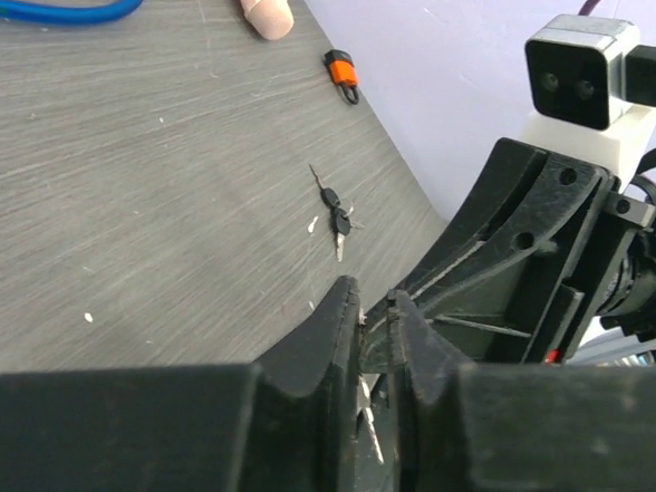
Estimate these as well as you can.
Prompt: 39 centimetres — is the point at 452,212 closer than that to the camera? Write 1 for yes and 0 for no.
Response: 0

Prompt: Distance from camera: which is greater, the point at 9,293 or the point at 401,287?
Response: The point at 9,293 is deeper.

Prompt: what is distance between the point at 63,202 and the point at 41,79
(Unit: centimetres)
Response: Approximately 9.0 centimetres.

